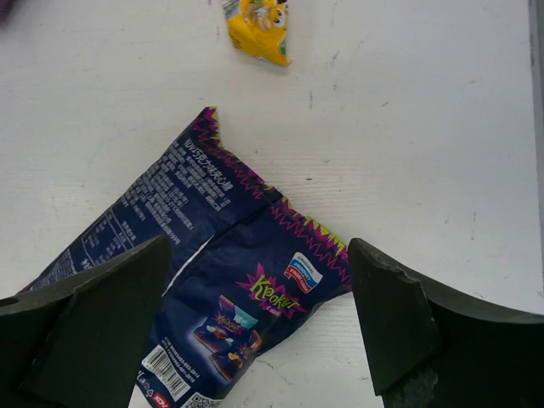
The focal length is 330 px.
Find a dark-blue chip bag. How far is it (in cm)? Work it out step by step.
Position in the image: (278, 263)
Opposite edges: (141, 388), (323, 227)
Apparent span = √((323 − 141)² + (388 − 227)²) = 243 px
True span ≈ 17.7 cm
Distance = focal length × true span / apparent span = 330 × 17.7 / 243 = 24.0 cm
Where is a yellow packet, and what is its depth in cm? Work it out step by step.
Position in the image: (256, 21)
Opposite edges: (229, 32), (286, 32)
Apparent span = 286 − 229 = 57 px
True span ≈ 4.7 cm
Distance = focal length × true span / apparent span = 330 × 4.7 / 57 = 27.2 cm
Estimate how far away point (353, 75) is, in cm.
28.6
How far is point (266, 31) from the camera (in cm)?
26.7
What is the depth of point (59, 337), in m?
0.072
